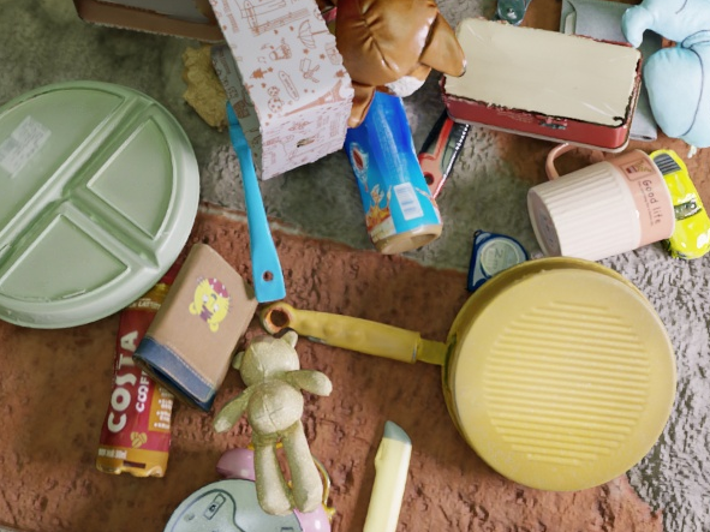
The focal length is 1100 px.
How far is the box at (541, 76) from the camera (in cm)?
97.4
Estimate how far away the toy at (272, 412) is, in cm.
89.8
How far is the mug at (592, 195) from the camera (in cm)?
98.6
